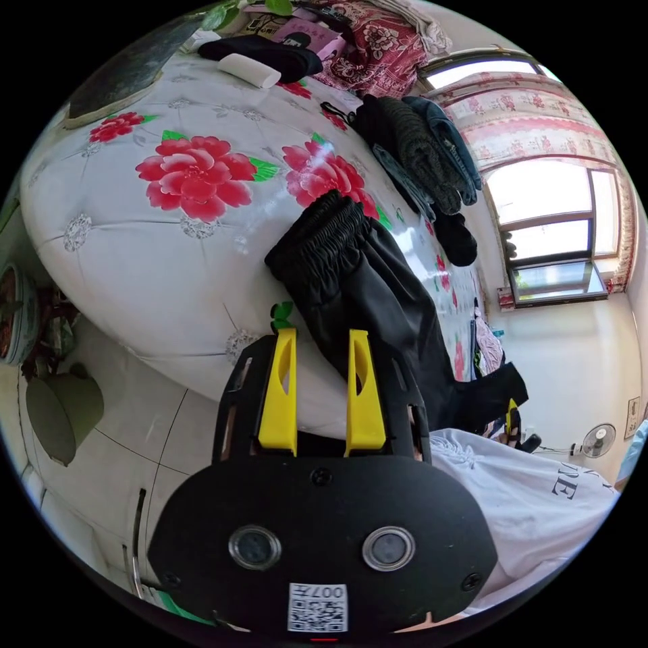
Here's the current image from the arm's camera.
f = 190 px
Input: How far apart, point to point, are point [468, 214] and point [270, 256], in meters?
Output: 2.611 meters.
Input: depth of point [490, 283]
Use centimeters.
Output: 210.1 centimeters.
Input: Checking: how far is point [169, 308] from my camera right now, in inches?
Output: 5.1 inches.
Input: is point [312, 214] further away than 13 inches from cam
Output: No.
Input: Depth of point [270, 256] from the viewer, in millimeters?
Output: 176 millimeters.
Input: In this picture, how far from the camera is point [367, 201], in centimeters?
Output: 34.8 centimeters.
